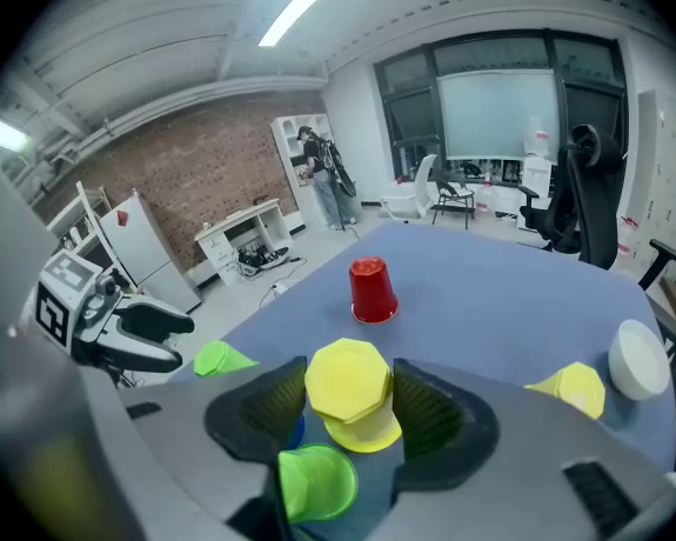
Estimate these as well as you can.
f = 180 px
How far into the scene is the spot at pixel (345,262), counting from the camera?
I'd say 0.41 meters.
What distance is the spot at pixel (282,371) from the camera at?
About 0.08 meters.
Which one is less deep in the scene, the spot at pixel (449,209) or the spot at pixel (402,172)?
I'd say the spot at pixel (449,209).
I want to know how far the spot at pixel (220,267) is from the camera.
Looks like 2.14 meters.
Next, the distance between the spot at pixel (468,189) and the spot at pixel (282,371).
approx 2.66 meters
Depth reading at the spot at pixel (468,189)?
It's about 1.83 meters away.
need distance the spot at pixel (402,172) to the spot at pixel (345,262)
They're about 3.44 meters apart.
Let me know whether the spot at pixel (259,280) is farther from the camera than 4 meters.
no
